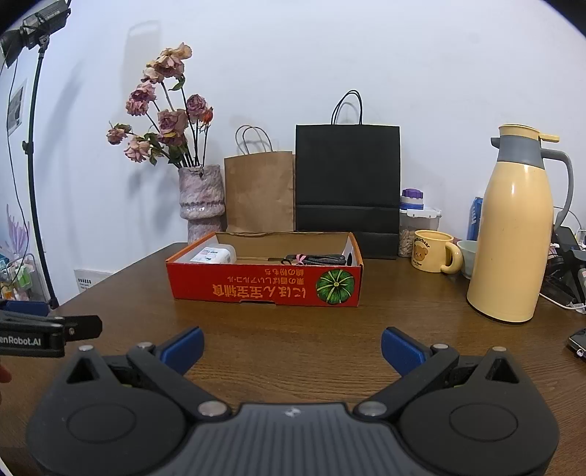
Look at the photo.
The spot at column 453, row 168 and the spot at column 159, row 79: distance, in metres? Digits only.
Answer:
0.872
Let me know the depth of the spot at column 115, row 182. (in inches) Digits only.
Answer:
35.3
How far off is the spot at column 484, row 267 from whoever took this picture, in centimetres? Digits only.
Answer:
37.3
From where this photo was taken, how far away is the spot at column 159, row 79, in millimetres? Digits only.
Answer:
551
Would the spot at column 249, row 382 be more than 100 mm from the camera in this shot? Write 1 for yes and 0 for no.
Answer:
1
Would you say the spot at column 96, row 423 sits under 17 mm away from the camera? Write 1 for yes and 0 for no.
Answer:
0
